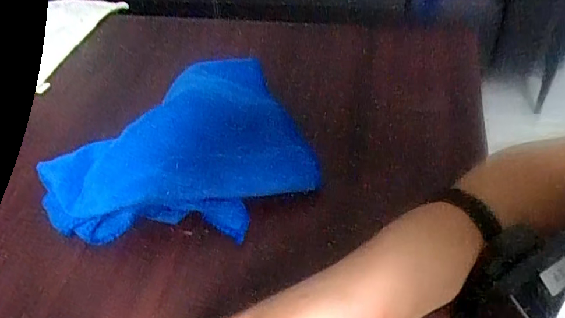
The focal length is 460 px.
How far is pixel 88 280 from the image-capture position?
0.35 meters

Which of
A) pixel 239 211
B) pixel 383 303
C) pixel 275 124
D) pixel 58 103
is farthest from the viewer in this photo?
pixel 58 103

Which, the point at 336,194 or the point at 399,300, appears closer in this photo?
the point at 399,300

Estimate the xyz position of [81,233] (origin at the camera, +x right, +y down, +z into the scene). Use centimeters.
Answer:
(-15.5, 5.8, 35.7)

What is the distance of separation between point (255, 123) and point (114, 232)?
144 millimetres

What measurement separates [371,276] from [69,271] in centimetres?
24.8

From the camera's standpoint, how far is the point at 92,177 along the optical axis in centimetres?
36.9

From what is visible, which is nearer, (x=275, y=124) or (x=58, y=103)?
(x=275, y=124)

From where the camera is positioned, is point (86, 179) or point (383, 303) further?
point (86, 179)

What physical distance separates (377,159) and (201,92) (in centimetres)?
24.0

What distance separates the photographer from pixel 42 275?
1.151 ft

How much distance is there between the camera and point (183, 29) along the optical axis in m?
0.60

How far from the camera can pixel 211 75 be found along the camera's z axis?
0.43 metres

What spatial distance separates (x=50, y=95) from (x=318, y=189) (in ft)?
1.08

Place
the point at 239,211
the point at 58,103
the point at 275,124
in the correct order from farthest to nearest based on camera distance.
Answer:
1. the point at 58,103
2. the point at 275,124
3. the point at 239,211

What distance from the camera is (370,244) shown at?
0.776 feet

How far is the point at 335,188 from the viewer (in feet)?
1.20

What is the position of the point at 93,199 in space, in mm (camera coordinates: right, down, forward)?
(-148, 32, 363)

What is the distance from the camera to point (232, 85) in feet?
1.39

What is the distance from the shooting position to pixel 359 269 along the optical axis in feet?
0.71

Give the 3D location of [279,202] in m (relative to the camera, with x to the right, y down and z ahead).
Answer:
(-0.002, 0.034, 0.364)

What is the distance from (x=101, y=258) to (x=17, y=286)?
62 millimetres

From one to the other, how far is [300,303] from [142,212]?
208mm
